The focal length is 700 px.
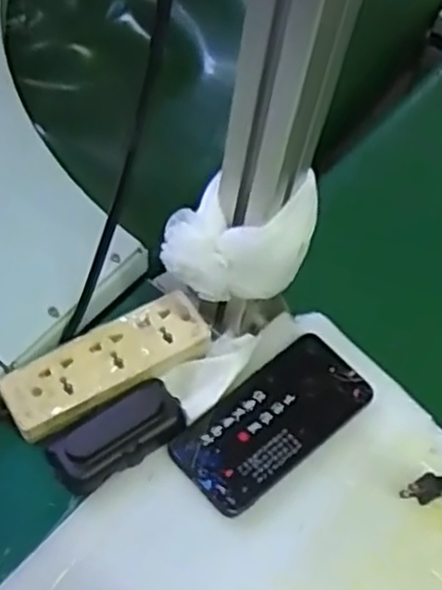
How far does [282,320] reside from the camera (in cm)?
58.9

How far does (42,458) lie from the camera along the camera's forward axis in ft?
1.71

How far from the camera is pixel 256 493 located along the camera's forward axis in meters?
0.51

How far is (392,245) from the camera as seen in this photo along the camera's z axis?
81.0 centimetres

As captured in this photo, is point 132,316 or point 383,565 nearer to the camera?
point 383,565

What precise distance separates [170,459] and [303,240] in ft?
0.60

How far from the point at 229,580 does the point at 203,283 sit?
0.691 feet

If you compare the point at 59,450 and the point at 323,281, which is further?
the point at 323,281

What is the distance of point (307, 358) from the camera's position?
570mm

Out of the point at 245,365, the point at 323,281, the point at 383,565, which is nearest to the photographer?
the point at 383,565

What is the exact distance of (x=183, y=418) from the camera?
0.53 m

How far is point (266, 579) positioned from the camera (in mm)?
480

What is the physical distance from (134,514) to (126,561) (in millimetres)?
35

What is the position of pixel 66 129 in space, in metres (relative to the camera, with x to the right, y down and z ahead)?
(-0.155, -0.158, 0.719)

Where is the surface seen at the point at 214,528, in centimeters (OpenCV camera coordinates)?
(-0.4, 17.1, 49.6)

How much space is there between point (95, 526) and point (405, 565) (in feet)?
0.74

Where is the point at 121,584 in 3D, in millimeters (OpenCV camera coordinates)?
(-69, 207, 468)

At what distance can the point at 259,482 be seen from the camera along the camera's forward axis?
513mm

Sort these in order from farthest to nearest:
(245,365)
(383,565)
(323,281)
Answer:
(323,281) → (245,365) → (383,565)

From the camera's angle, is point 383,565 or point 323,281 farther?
point 323,281

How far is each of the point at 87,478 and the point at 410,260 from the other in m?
0.46

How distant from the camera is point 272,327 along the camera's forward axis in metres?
0.59

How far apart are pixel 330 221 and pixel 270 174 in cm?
37.6
